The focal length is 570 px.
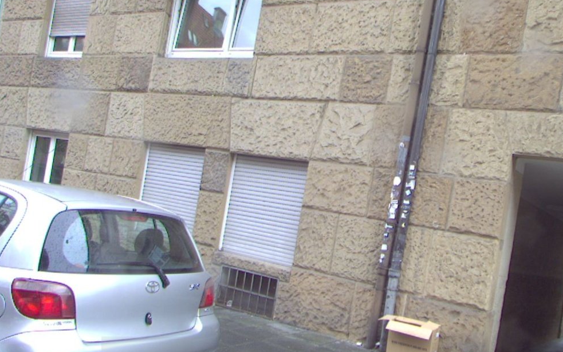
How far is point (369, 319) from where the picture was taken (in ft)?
22.0

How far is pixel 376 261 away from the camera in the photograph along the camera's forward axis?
6774 millimetres

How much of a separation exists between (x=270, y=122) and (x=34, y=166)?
5.90 m

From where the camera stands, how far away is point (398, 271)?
6472 mm

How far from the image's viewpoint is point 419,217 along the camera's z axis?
6501mm

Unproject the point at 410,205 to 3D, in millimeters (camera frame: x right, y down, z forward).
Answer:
(1516, 328, 6507)

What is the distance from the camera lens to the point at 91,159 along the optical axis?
10295 mm

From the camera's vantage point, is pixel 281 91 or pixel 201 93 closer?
pixel 281 91

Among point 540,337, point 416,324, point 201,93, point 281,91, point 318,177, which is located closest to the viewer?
point 416,324

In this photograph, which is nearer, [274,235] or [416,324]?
[416,324]

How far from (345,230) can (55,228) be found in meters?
4.21

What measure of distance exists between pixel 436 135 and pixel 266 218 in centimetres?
273

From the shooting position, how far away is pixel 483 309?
5.91 m

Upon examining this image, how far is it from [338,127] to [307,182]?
82cm

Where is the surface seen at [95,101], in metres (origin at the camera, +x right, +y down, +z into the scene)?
(-3.24, -1.24, 10.48)

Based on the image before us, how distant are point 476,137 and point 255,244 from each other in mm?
3412

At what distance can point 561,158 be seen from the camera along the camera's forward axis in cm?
571

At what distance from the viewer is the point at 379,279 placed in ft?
21.5

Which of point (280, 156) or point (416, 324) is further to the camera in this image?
point (280, 156)

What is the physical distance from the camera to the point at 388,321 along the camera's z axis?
6.18 m

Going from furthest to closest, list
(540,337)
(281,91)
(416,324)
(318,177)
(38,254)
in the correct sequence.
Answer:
(540,337) > (281,91) > (318,177) > (416,324) > (38,254)

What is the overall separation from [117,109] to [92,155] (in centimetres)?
93

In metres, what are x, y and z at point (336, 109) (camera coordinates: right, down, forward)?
(0.74, -0.83, 7.43)
